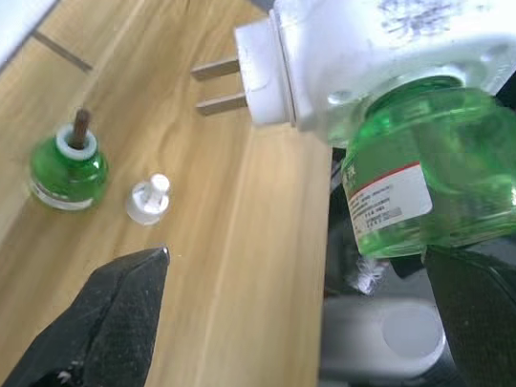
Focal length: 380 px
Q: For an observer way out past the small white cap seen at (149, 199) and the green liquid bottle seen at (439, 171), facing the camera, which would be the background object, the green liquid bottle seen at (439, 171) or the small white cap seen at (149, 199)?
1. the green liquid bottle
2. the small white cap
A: 1
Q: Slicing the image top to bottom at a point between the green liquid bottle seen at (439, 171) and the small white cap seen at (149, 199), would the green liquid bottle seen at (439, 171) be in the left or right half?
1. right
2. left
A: 1
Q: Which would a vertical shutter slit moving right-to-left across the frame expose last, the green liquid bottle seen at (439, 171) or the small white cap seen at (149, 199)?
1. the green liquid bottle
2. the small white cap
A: 2
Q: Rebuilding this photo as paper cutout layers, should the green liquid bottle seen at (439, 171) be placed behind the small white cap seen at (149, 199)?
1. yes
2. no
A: 2
